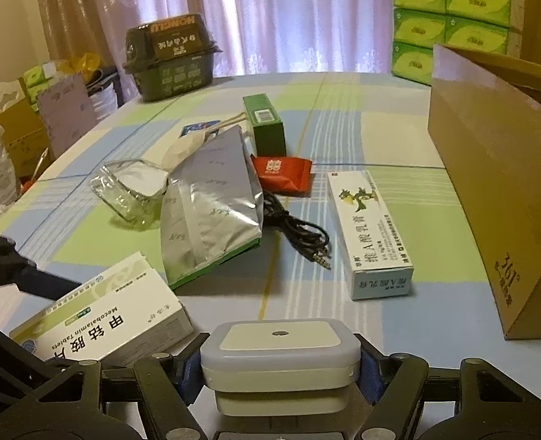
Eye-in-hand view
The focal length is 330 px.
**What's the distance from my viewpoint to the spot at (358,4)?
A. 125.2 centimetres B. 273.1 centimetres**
A

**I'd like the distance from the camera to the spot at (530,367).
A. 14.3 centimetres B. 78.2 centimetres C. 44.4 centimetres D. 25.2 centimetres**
A

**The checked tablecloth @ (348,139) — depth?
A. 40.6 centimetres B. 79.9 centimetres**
A

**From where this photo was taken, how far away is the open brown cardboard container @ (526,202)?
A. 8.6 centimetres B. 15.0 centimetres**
B

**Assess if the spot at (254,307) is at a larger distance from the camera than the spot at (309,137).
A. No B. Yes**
A

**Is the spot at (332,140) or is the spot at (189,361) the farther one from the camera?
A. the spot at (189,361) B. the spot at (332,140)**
B

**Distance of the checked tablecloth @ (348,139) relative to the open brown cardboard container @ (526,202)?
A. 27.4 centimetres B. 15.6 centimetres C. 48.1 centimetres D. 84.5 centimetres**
A

